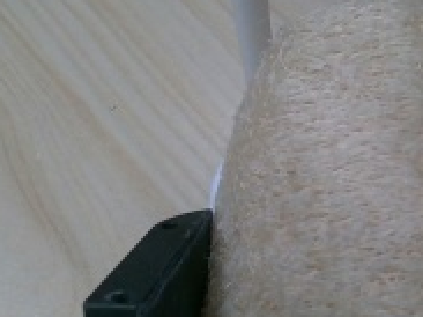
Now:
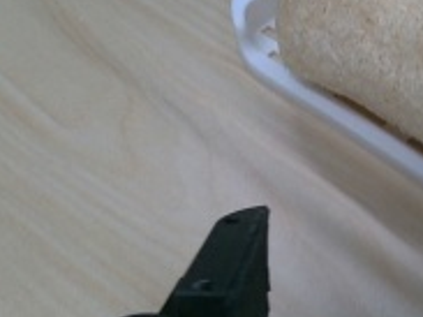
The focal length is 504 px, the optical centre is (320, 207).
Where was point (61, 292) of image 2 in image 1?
out of view
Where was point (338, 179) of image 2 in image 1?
out of view
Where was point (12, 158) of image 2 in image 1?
out of view
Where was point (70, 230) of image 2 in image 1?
out of view
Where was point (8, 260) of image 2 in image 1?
out of view
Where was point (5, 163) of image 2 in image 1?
out of view
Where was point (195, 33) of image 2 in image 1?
[169, 195]
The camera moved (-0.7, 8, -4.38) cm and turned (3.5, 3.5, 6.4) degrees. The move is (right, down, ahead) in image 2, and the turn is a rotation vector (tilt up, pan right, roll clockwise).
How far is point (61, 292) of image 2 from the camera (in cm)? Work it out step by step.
Same point in image 1: out of view, so can't triangulate
Depth: about 14.4 cm
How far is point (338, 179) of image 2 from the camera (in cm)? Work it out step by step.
Same point in image 1: out of view, so can't triangulate
Depth: about 16.4 cm
